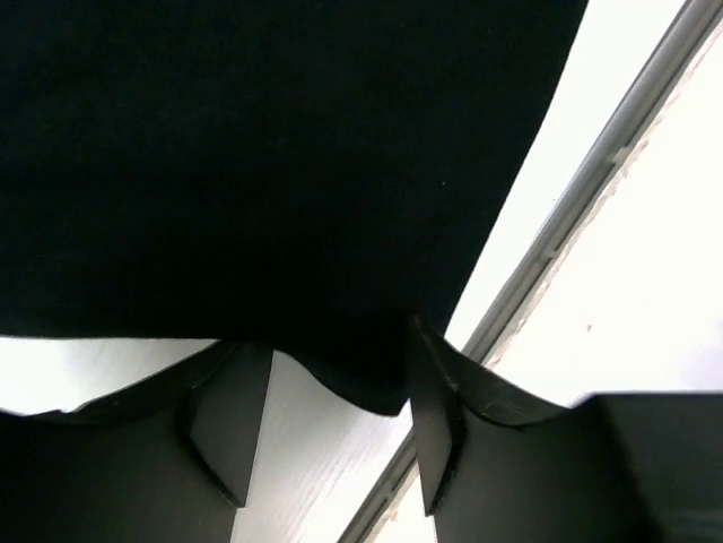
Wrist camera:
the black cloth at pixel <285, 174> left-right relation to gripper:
Left
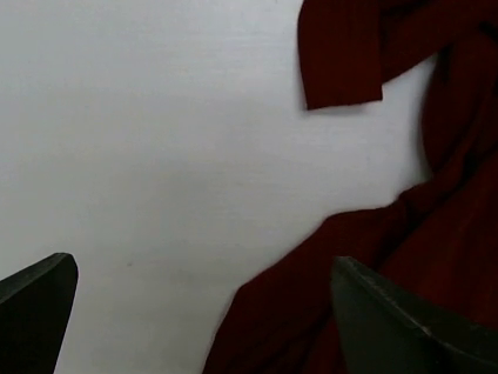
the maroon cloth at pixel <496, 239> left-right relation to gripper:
Right
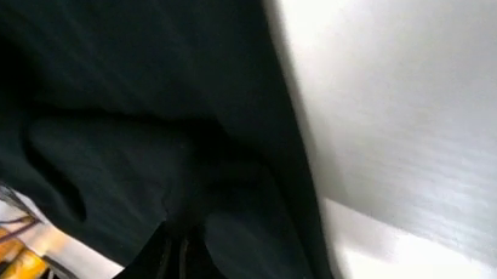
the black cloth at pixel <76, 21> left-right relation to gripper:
Left
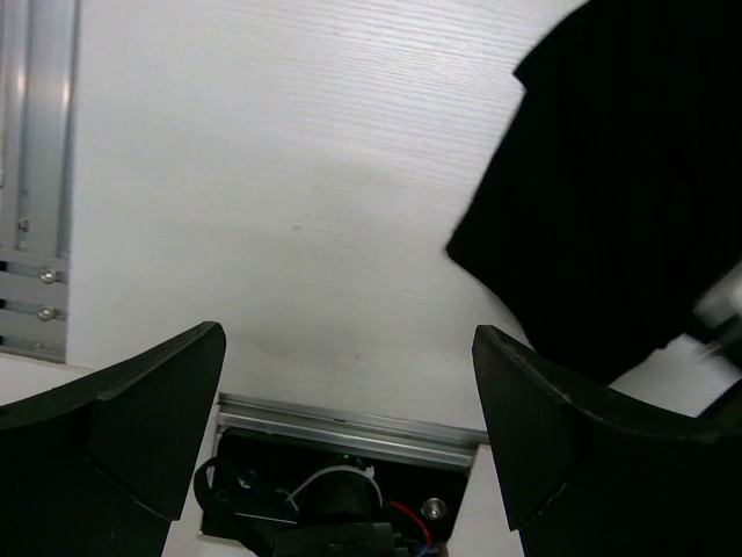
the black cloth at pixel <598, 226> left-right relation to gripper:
Right
